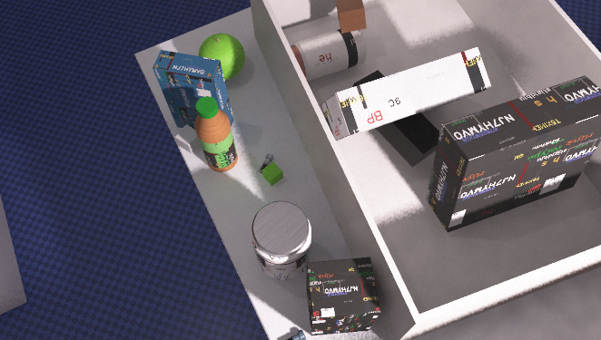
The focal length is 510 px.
greater camera distance (the surface at (458, 41), the block at (272, 173))	the surface at (458, 41)
the cube at (188, 139) z distance from camera	82.5cm
direct distance the box at (517, 151)–the surface at (193, 13)	180.6cm
the jar at (330, 53) z-depth	85.9cm
depth of the box at (517, 151)	65.4cm
